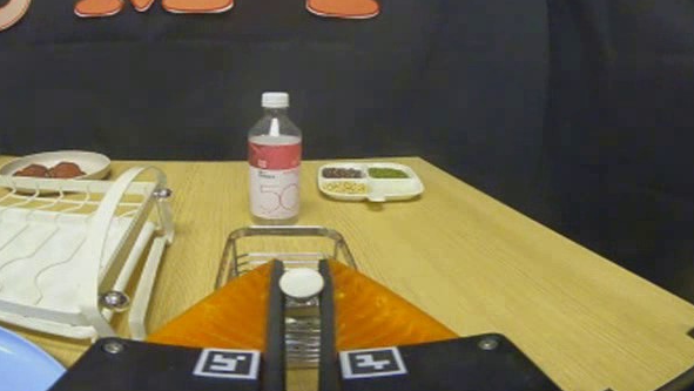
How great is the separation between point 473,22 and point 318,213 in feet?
2.06

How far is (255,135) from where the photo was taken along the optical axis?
1.365ft

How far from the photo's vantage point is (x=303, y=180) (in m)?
0.62

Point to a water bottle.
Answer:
[275,173]

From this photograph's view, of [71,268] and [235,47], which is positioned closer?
[71,268]

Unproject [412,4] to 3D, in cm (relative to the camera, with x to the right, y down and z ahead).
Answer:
(15.8, -46.4, 72.8)

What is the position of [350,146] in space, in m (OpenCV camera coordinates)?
(0.009, -0.121, 0.822)

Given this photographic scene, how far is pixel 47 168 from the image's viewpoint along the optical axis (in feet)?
1.76

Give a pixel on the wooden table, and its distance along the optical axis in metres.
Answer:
(514, 282), 0.346 metres

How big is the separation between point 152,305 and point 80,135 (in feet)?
1.91

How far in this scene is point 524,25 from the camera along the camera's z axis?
2.571 feet

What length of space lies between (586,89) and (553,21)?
21.7cm

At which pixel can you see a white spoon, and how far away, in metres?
(301,284), 0.124 metres

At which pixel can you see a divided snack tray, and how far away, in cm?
[369, 180], 60.6 cm

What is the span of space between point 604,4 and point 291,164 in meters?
0.80

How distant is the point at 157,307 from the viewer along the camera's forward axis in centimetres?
27.9

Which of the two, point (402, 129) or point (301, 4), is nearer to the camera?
point (301, 4)

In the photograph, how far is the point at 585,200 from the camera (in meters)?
0.80

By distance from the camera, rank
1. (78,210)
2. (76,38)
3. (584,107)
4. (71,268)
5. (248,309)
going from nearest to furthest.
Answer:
(248,309) → (71,268) → (78,210) → (76,38) → (584,107)

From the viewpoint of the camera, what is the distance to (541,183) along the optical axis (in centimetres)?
91.9

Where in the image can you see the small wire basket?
(338, 238)

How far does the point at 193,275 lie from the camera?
0.33m
